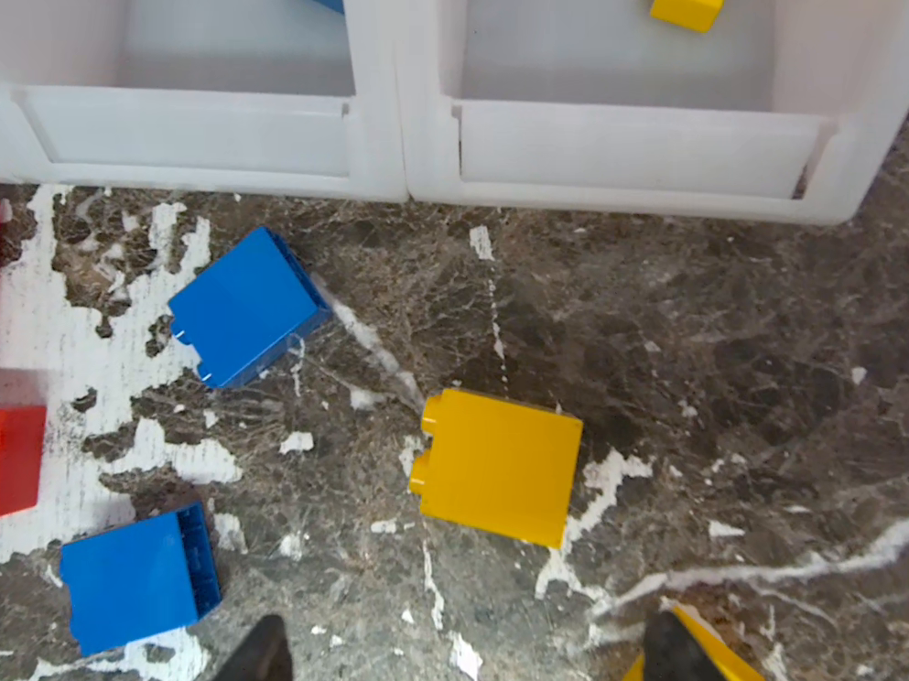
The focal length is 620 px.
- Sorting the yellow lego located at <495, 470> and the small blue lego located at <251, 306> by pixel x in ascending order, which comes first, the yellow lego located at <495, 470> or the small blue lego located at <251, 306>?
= the small blue lego
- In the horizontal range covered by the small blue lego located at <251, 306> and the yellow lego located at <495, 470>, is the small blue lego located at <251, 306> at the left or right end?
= left
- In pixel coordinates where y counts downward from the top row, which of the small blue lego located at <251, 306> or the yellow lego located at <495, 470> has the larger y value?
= the yellow lego
